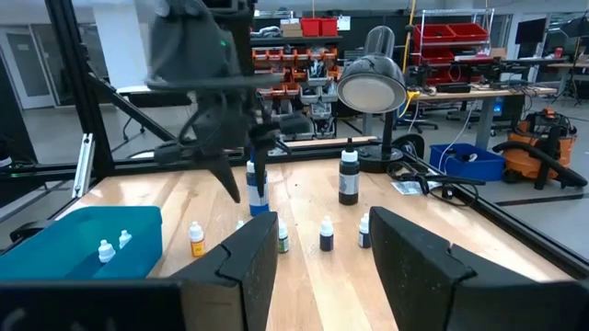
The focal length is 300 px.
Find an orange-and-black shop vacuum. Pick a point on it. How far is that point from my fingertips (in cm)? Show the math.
Where the fingertips would meet: pixel (325, 217), depth ≈ 10.9 cm
Orange-and-black shop vacuum: pixel (537, 148), depth ≈ 221.2 cm
Ahead = object depth - fingertip depth = 221.2 - 10.9 = 210.3 cm
Right of the fingertips ≈ 179.9 cm
Down from the fingertips ≈ -16.0 cm
Total distance = sqrt(ahead^2 + right^2 + down^2) = sqrt(210.3^2 + 179.9^2 + (-16.0)^2) = 277.2 cm
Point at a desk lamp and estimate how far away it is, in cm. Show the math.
Location: (371, 86)
Edge pixels: (350, 107), (405, 92)
Apparent size = sqrt((405 - 350)^2 + (107 - 92)^2) = 57 px
Real size ≈ 10.6 cm
Depth = focal length * real size / apparent size = 300 * 10.6 / 57 = 55.8 cm
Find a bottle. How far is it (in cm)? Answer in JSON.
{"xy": [348, 165], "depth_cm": 51.4}
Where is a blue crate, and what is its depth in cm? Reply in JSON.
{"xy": [56, 256], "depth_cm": 37.5}
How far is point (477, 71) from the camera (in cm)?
288.4
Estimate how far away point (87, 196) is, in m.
0.623
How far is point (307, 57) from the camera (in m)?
2.264
